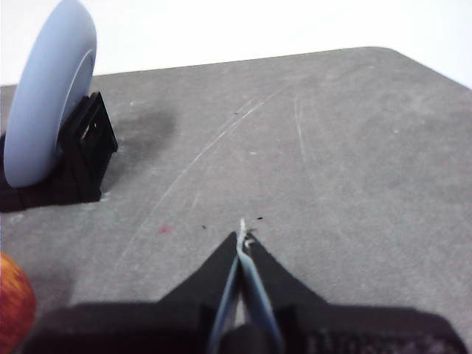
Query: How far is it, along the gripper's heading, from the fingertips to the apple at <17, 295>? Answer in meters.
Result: 0.055 meters.
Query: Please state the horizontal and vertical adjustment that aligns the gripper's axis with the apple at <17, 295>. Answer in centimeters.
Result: The alignment correction needed for the apple at <17, 295> in gripper coordinates is 14.3 centimeters left and 7.5 centimeters down.
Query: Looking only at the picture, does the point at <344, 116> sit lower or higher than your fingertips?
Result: In the picture, the point at <344, 116> appears higher than the fingertips.
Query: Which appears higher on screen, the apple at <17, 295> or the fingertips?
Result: The fingertips are higher in the image.
